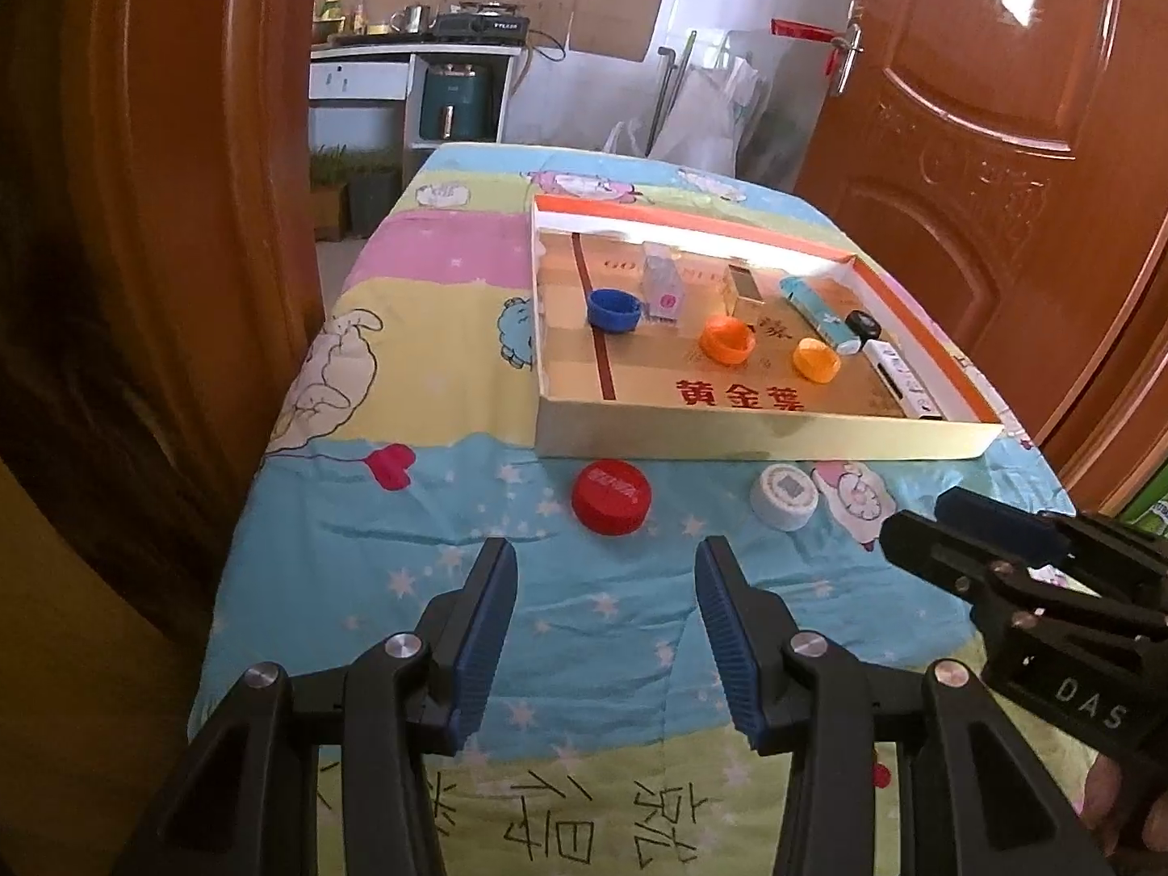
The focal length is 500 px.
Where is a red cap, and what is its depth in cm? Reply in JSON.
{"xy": [612, 496], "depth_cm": 18.5}
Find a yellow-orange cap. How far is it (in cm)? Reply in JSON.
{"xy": [817, 358], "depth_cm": 28.3}
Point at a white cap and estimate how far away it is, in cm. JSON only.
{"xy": [784, 496], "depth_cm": 20.1}
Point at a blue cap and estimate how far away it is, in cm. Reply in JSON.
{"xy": [612, 308], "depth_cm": 27.9}
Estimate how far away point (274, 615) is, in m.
0.13
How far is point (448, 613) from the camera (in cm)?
8.8
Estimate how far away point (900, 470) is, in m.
0.24
